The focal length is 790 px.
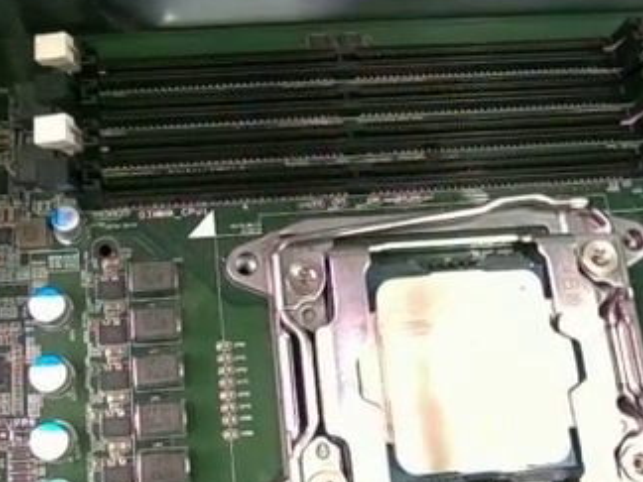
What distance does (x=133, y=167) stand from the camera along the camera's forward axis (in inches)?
7.19

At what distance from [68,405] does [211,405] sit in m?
0.03

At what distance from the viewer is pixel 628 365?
18.5 cm

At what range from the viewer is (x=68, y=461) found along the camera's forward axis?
16.4 centimetres

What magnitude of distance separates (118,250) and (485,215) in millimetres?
87

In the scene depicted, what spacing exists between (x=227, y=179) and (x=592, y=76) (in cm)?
9.6

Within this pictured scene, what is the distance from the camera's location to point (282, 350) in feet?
0.57

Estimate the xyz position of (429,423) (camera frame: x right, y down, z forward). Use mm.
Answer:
(23, 39, 172)

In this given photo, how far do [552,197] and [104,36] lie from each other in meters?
0.12

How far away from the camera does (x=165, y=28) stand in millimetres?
196

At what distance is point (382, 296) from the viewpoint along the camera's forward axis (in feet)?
0.58

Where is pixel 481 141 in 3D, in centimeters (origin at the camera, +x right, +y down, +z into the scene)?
(3.9, -2.4, 19.8)

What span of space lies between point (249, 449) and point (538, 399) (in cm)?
6.4

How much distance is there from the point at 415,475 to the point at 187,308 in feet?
0.20

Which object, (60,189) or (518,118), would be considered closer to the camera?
(60,189)

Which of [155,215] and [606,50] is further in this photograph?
[606,50]

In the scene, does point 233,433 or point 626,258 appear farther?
point 626,258

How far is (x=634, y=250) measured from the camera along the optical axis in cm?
19.9

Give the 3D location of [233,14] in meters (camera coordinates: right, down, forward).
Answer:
(-0.023, -0.057, 0.198)

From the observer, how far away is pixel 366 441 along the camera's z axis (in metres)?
0.17

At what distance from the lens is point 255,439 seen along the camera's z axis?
172mm
